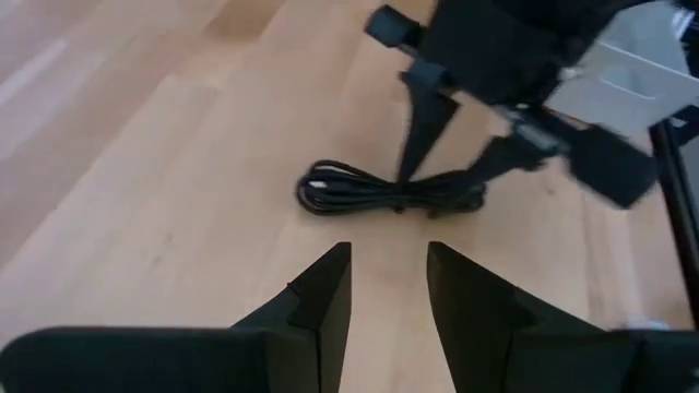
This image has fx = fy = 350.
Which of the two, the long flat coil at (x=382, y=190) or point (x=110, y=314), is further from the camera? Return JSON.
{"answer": "long flat coil at (x=382, y=190)"}

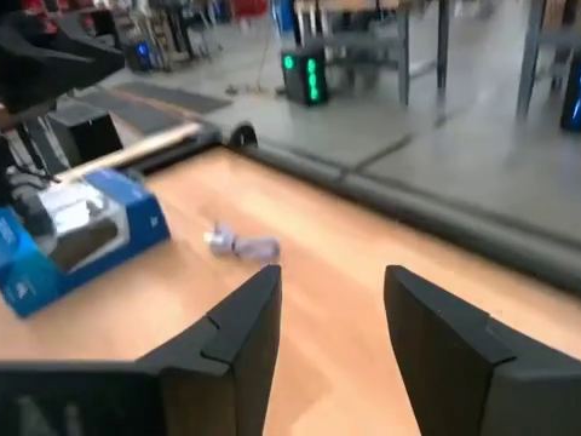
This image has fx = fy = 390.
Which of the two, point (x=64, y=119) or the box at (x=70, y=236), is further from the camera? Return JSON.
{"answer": "point (x=64, y=119)"}

